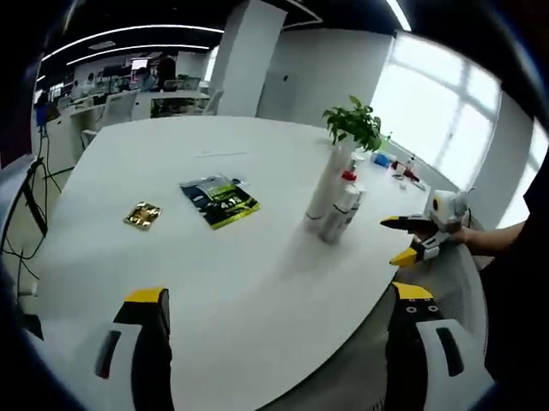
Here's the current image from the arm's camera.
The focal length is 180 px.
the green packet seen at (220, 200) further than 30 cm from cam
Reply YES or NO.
YES
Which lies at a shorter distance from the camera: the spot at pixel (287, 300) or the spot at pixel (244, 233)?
The spot at pixel (287, 300)
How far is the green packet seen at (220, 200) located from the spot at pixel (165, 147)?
34.7 cm
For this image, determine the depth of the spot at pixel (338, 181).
31.5 cm
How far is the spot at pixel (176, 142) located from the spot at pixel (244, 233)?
47.7 cm
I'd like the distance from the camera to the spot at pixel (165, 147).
50.1 cm
